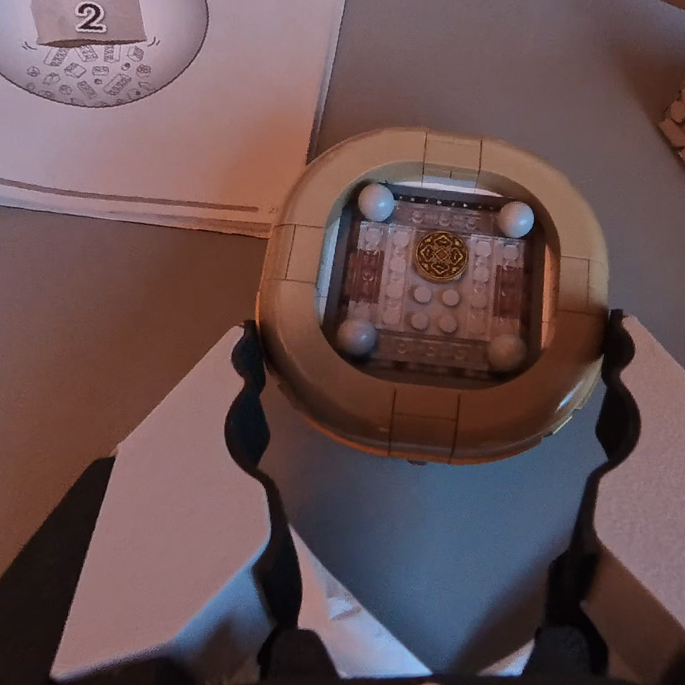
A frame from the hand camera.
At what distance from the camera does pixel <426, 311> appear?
Estimated at 14.0 cm.

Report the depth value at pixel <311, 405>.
13.1 cm.

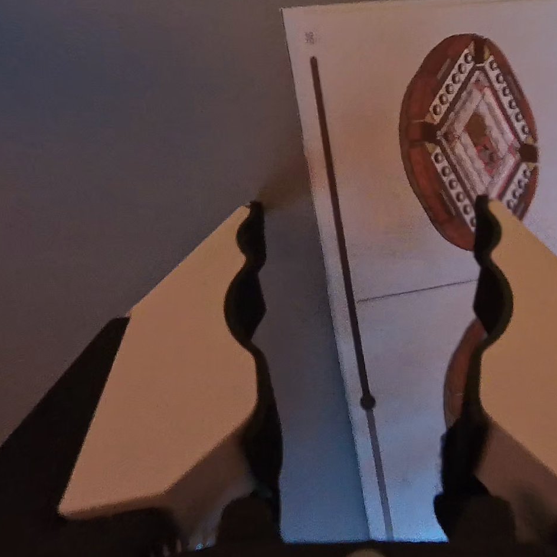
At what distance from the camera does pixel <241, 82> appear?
Estimated at 15.3 cm.

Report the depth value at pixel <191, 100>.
15.3 cm.

